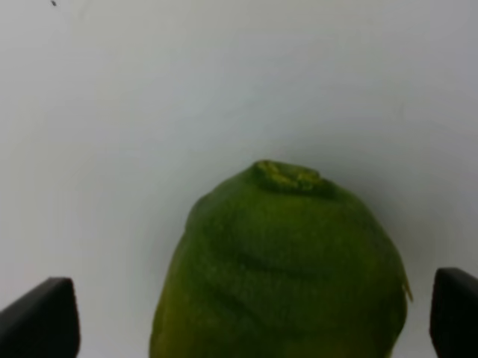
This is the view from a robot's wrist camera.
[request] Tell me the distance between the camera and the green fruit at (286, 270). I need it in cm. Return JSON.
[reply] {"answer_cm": 9.7}
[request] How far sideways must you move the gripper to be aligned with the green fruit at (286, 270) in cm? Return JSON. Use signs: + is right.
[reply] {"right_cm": 0.6}
